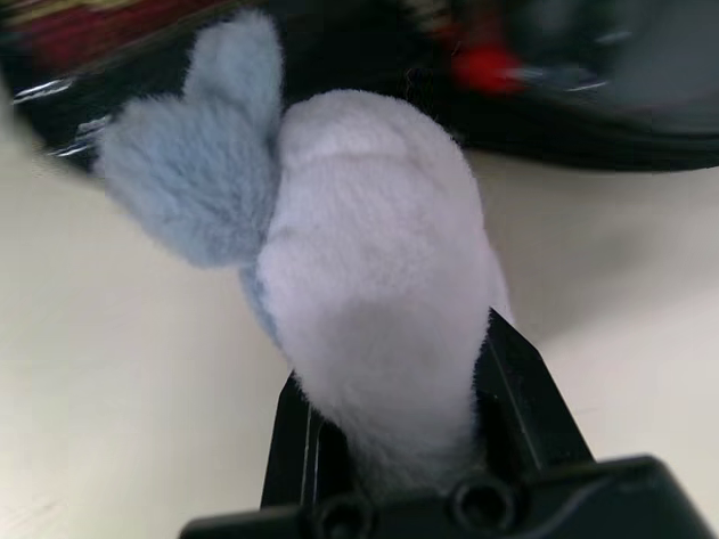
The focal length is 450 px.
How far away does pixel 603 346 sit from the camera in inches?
5.26

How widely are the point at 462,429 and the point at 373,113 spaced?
46mm

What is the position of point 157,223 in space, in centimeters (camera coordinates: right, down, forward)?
(-2.4, -0.6, 5.4)

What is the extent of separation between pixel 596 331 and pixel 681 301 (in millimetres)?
30

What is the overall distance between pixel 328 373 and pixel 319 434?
0.040ft

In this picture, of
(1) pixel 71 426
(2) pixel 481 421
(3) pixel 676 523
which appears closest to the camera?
(3) pixel 676 523

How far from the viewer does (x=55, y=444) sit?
12.5 centimetres

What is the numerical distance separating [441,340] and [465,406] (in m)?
0.013

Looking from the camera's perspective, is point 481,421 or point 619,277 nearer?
point 481,421

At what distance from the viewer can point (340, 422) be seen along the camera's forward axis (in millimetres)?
63

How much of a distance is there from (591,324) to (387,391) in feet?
0.321

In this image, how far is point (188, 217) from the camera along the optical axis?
54mm

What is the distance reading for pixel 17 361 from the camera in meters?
0.123

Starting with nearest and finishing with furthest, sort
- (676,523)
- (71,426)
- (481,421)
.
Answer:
(676,523) → (481,421) → (71,426)

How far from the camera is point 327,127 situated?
61 millimetres

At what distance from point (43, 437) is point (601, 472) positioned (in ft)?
0.460

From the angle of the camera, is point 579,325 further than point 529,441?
Yes

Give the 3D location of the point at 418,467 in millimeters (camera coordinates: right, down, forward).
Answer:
(8, 28, 64)

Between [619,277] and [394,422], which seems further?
[619,277]

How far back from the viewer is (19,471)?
12.5 centimetres

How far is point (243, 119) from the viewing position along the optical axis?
0.057 metres

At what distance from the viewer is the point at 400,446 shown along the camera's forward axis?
63mm

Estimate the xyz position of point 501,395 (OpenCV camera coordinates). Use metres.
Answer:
(0.020, 0.018, 0.063)
